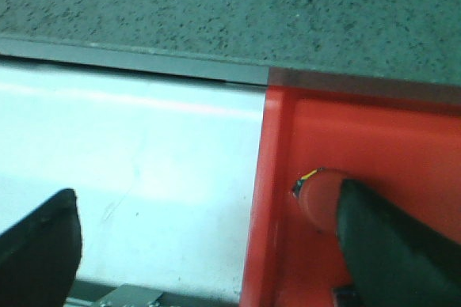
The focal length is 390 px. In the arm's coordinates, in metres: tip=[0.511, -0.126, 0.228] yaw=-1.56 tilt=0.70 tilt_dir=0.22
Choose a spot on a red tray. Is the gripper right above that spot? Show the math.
Red tray: pixel (398, 145)
Where the gripper would land: (253, 225)
Gap right in the image ≈ 0.111 m
Gap up in the image ≈ 0.055 m
Image right, in the arm's axes = (cos(yaw), sin(yaw)) = (cos(-1.56), sin(-1.56)) = (0.011, -1.000)
Image up, in the arm's axes = (-sin(yaw), cos(yaw)) = (1.000, 0.011)
Move = gap right × image right + gap up × image up = 0.111 × (0.011, -1.000) + 0.055 × (1.000, 0.011) = (0.056, -0.110) m
Target = tip + move = (0.511, -0.126) + (0.056, -0.110) = (0.567, -0.236) m
Distance to move = √(0.056² + (-0.110)²) = 0.123 m
Lined up (within 0.02 m)? 0.123 ≥ 0.02, so no
